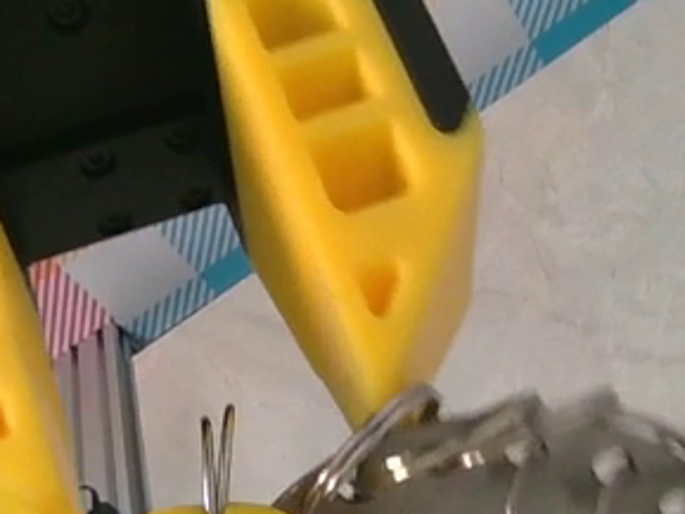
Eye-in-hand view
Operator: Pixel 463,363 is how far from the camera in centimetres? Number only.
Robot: 58.3
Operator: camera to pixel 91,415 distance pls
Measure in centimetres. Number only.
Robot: 74.7
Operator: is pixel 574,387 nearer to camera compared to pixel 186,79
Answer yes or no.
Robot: No.
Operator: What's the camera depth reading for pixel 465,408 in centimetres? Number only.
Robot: 55.9
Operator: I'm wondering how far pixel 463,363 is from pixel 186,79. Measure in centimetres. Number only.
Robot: 44.8
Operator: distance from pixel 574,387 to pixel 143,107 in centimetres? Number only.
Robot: 41.9
